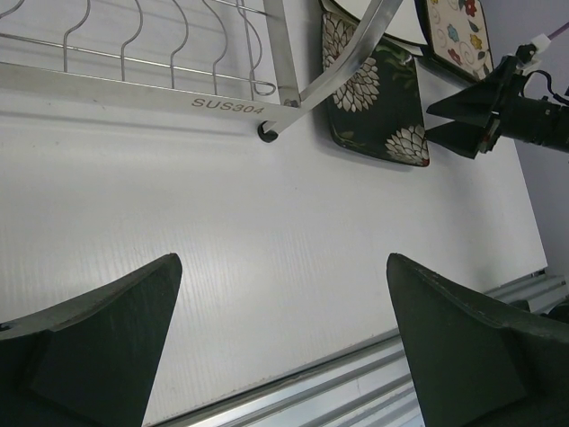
**is the point at (288, 102) behind the point at (374, 25) depth-wise
Yes or no?**
Yes.

**is the point at (103, 140) behind the point at (540, 404) depth-wise
Yes or no?**
Yes.

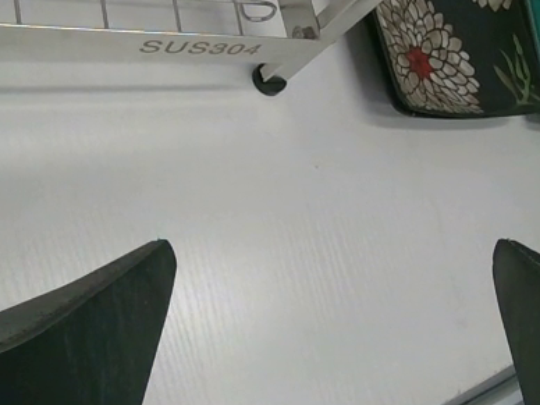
**is the point at (535, 226) behind the point at (93, 66) depth-wise
Yes or no?**
Yes.

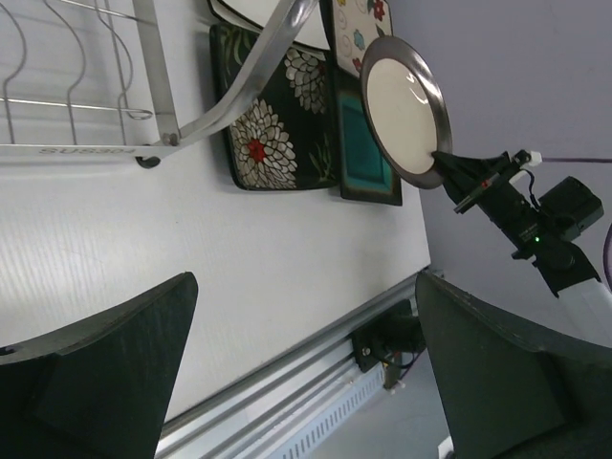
**is the point at (510, 172) behind the point at (243, 298) depth-wise
Yes or no?**
Yes.

